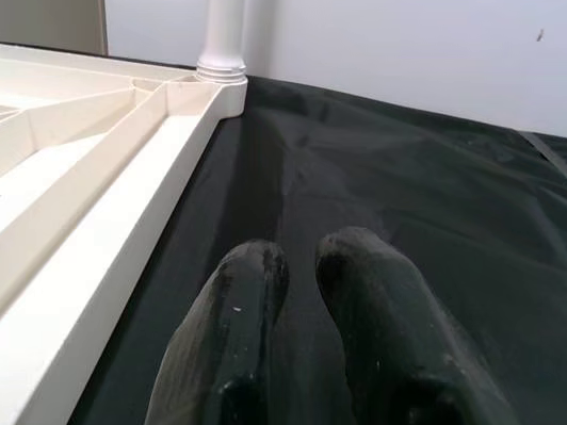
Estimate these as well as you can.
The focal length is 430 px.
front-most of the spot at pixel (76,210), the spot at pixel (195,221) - the spot at pixel (76,210)
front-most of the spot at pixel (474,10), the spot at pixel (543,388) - the spot at pixel (543,388)
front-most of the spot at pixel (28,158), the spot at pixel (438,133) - the spot at pixel (28,158)
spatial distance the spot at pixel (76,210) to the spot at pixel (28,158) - 0.085m
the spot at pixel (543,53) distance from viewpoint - 0.457m
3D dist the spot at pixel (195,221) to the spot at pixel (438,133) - 0.271m
